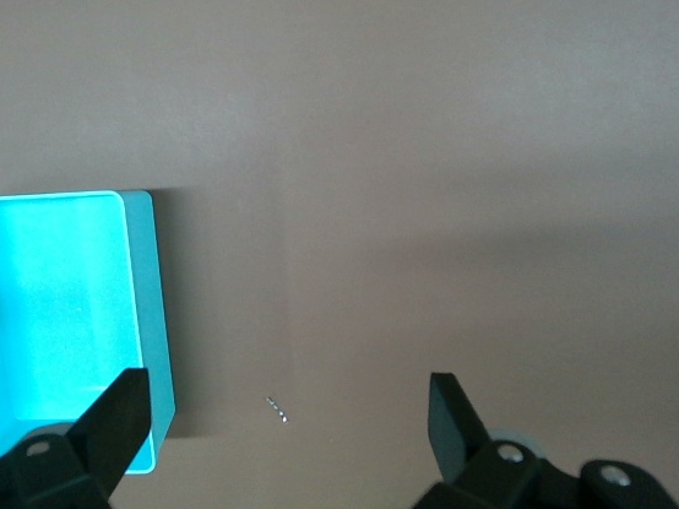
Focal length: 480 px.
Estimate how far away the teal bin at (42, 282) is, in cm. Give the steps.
Physical size ~ 31.1 cm
Opposite edges: (39, 195), (52, 423)
Size in pixels = sqrt((52 - 39)**2 + (423 - 195)**2) = 228 px
Depth = focal length * physical size / size in pixels = 480 * 31.1 / 228 = 65.5 cm
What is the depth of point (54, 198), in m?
0.535
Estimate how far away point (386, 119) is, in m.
0.564
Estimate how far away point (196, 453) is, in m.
0.644
